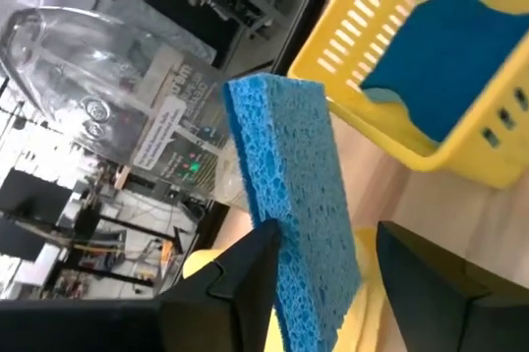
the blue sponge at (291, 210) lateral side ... Left.
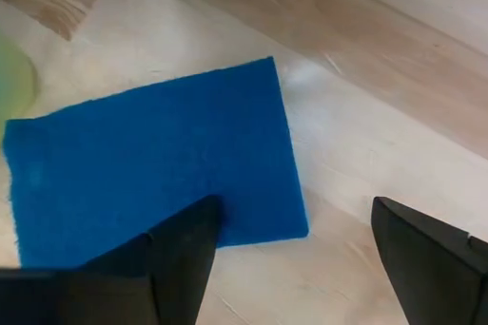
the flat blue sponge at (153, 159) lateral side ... Left.
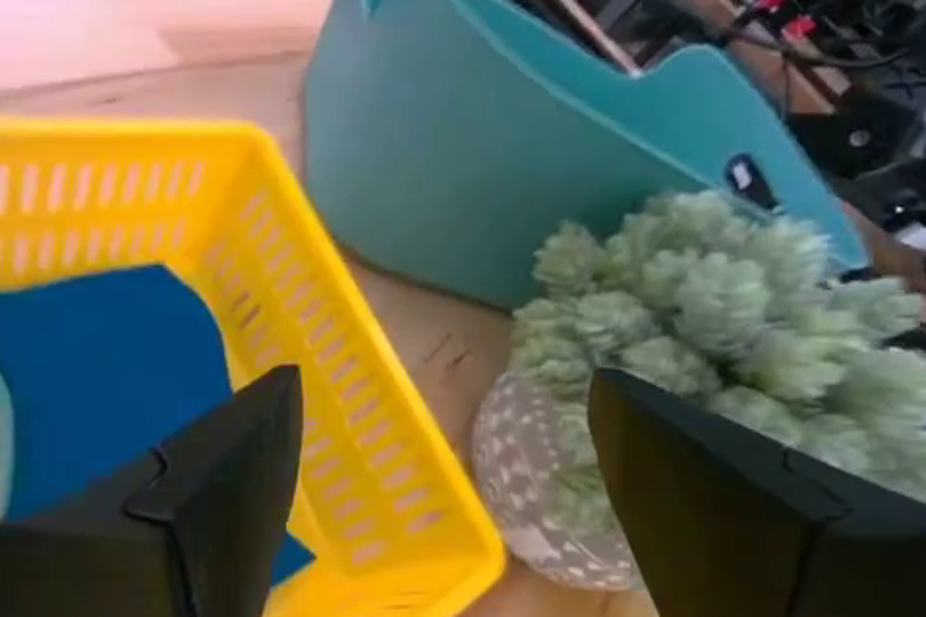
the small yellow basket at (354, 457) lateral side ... Left.
